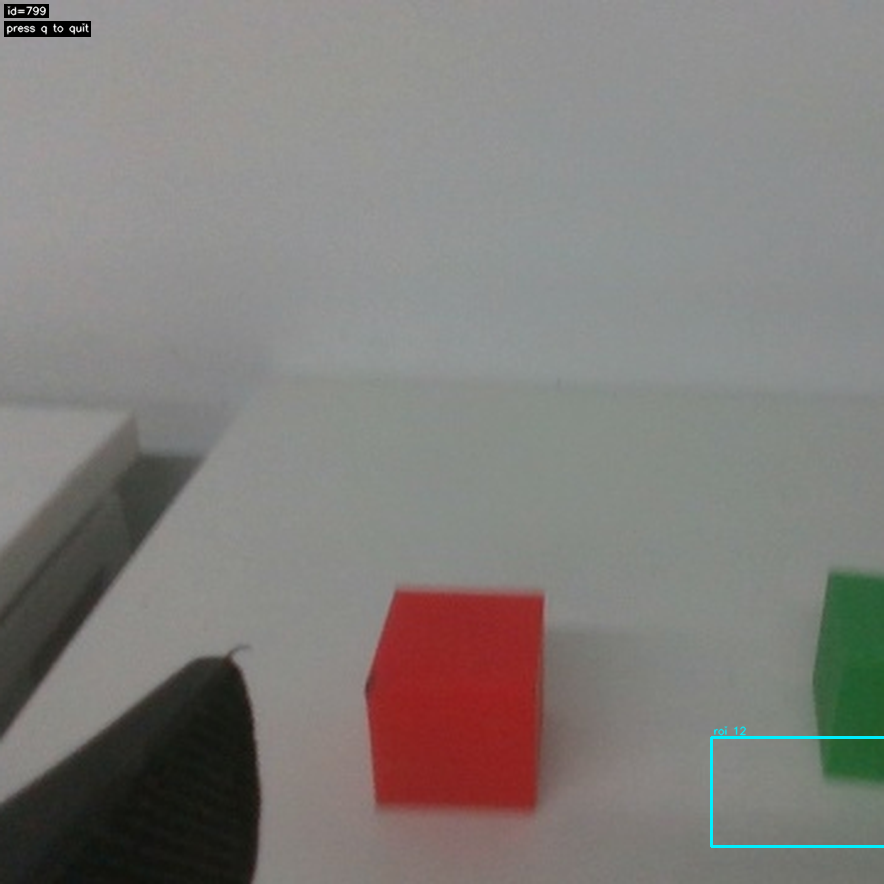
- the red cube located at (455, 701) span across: 54 millimeters.
